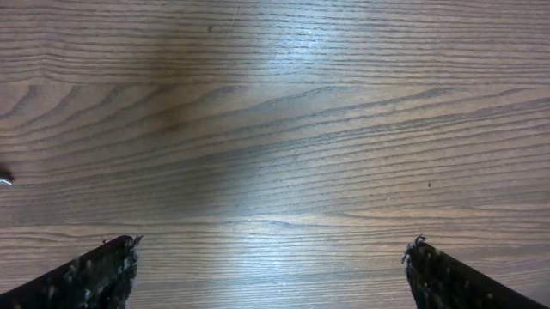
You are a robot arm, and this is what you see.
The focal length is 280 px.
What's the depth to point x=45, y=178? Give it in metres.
0.231 m
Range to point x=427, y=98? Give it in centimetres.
24.2 cm
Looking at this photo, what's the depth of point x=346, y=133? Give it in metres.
0.245 m
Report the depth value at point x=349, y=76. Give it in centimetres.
22.9 cm
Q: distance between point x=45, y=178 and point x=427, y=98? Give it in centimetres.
33.3 cm
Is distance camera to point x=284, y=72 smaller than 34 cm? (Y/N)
Y
